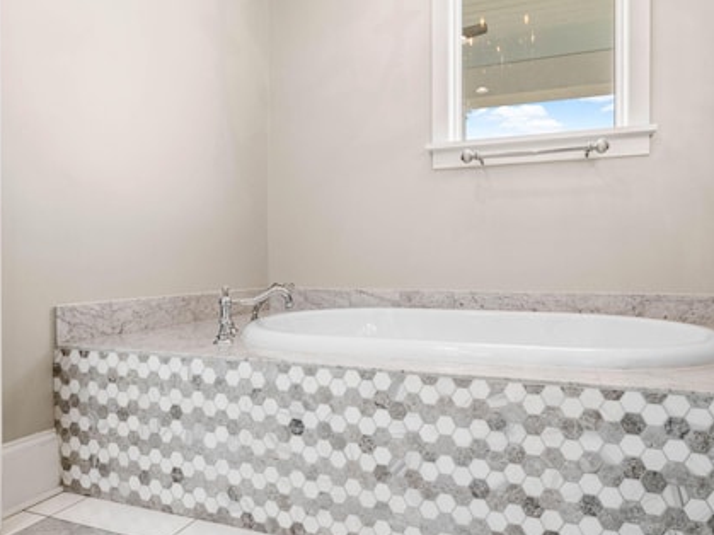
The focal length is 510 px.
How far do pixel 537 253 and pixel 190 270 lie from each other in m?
1.51

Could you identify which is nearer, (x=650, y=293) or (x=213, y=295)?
(x=650, y=293)

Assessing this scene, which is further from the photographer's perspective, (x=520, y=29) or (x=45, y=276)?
(x=520, y=29)

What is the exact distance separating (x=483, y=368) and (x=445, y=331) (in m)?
0.97

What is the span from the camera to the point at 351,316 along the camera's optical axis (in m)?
2.22

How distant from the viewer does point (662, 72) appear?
198cm

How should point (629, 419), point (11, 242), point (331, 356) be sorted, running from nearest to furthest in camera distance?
point (629, 419) < point (331, 356) < point (11, 242)

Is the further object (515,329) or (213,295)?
(213,295)

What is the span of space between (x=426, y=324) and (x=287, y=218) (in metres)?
0.98

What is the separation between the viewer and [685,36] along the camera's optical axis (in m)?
1.94

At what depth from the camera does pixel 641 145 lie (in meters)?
2.00

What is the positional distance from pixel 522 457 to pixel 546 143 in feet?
4.90

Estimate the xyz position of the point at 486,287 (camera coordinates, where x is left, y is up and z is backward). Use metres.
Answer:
(-0.59, -0.09, -2.25)

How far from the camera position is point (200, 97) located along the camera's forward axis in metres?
2.33

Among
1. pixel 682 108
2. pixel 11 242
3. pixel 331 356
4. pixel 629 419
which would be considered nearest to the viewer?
pixel 629 419

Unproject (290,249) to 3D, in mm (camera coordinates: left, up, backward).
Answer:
(335, 91, -2699)

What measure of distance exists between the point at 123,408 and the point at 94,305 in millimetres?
436

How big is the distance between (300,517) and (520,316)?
45.0 inches

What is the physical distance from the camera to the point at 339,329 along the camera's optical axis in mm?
2208

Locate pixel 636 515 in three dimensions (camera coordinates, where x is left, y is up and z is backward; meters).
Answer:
(-0.58, -0.51, -0.99)

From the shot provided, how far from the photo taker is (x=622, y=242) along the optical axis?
6.67ft

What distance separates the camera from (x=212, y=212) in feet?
7.86

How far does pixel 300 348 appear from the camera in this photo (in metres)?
1.45
